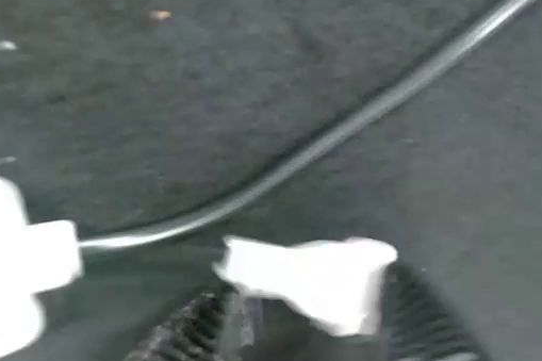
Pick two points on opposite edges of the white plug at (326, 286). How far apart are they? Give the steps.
Real size ≈ 3.5 cm
Edges: (232, 286), (380, 287)
Size in pixels = √((380 − 232)² + (287 − 286)²) = 148 px
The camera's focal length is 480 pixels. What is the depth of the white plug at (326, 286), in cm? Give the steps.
Depth = focal length × real size / size in pixels = 480 × 3.5 / 148 = 11.4 cm
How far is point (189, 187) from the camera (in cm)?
10.1
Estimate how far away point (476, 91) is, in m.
0.125
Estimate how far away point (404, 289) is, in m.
0.110
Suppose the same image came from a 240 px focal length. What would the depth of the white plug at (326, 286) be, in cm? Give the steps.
Depth = focal length × real size / size in pixels = 240 × 3.5 / 148 = 5.7 cm
